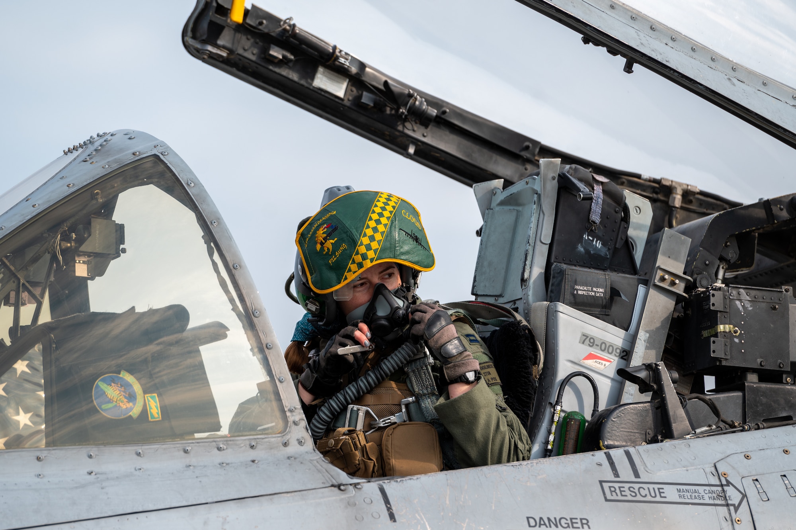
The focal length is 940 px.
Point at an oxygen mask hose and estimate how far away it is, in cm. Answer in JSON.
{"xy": [359, 388], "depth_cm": 186.6}
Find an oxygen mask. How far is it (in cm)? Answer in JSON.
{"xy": [383, 312], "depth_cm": 186.9}
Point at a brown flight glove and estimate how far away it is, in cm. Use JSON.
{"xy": [441, 339], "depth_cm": 172.1}
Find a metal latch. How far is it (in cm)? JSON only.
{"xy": [394, 417], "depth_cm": 181.2}
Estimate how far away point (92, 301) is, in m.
1.461
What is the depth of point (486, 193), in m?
2.571
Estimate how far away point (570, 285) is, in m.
2.188
